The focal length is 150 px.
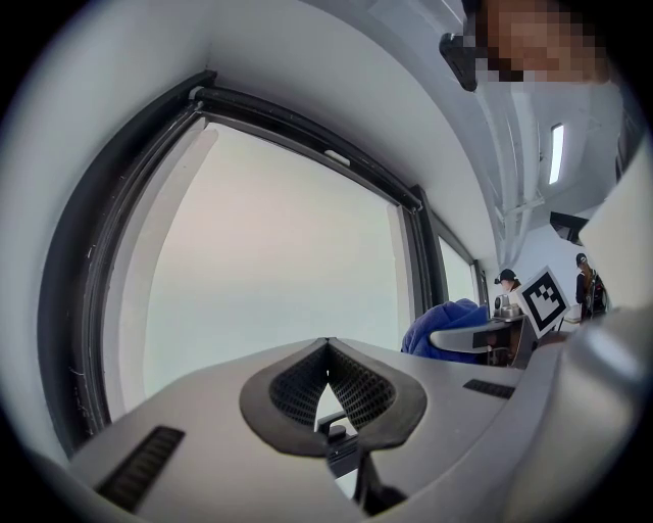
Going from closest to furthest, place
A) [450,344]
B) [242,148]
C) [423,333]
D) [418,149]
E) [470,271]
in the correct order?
[450,344], [423,333], [242,148], [418,149], [470,271]

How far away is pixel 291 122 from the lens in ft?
0.941

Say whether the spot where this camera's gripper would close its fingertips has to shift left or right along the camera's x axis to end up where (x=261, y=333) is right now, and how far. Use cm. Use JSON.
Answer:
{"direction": "left", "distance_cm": 13.8}

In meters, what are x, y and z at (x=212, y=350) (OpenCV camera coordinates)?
(-0.206, 0.158, 0.216)

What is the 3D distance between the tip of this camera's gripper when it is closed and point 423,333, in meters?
0.150

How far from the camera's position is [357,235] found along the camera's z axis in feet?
1.581

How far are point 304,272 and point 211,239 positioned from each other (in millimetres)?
211

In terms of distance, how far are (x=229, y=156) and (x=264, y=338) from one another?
1.376 feet

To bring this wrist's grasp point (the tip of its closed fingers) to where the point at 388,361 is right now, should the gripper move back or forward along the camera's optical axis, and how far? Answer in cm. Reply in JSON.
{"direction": "back", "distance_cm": 3.9}

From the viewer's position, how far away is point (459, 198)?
0.580 meters

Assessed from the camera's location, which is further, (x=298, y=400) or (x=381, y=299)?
(x=381, y=299)

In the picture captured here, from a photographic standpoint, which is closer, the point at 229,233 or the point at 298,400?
the point at 298,400

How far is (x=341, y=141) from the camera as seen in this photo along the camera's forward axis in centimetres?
35.5

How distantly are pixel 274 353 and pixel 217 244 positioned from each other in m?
0.273

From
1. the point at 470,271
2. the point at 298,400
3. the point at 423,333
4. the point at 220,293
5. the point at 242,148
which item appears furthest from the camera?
the point at 470,271

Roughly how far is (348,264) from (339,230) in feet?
0.338

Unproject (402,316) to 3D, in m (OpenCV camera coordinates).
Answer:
(0.272, 0.193, 0.509)

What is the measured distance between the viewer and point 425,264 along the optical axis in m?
0.522

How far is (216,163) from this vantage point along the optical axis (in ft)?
0.886

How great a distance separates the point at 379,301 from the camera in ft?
1.549

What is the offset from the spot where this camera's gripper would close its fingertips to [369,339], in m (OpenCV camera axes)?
(0.117, 0.172, 0.306)

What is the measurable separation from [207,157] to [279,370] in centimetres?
43.0

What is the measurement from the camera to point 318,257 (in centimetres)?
39.3

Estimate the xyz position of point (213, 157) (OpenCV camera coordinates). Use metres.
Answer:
(-0.261, -0.242, 0.266)

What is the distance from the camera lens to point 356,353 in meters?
0.081

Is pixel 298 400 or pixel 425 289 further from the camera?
pixel 425 289

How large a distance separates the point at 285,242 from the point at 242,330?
0.690 ft
